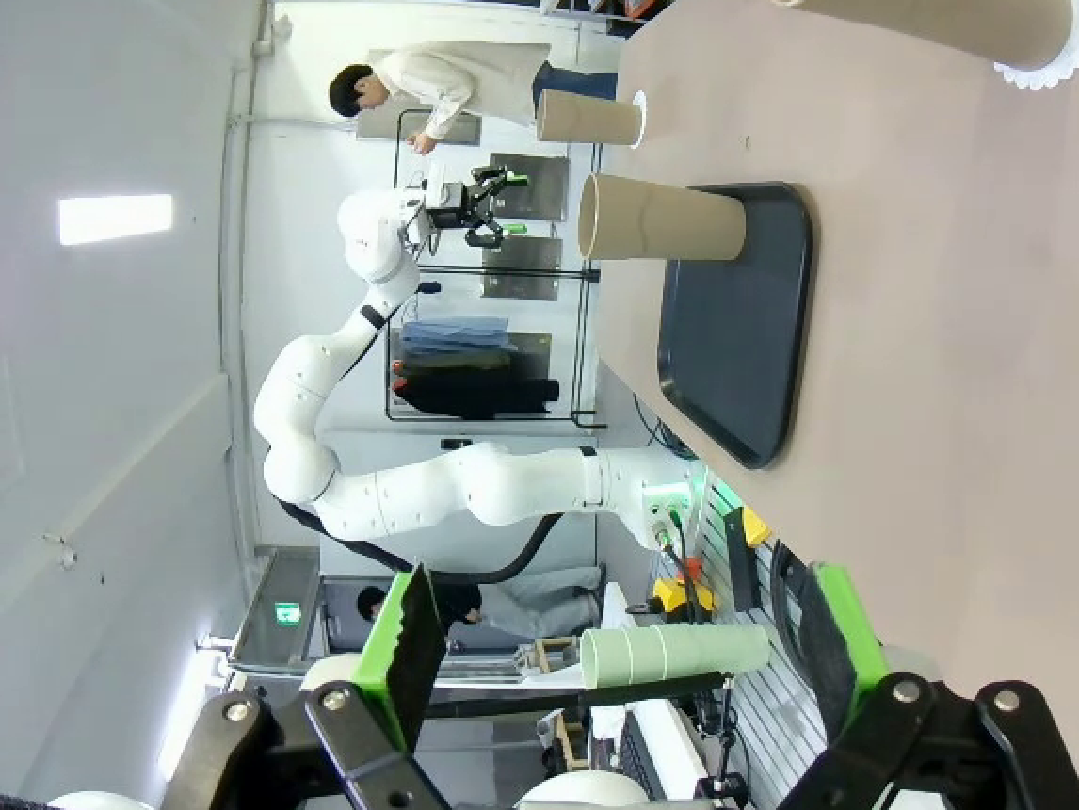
Question: How wide is the cup at (x=629, y=219), so I know how far to open the claw?
Answer: 7.0cm.

Question: how big is the cup at (x=629, y=219) lengthwise
Answer: 16.8cm.

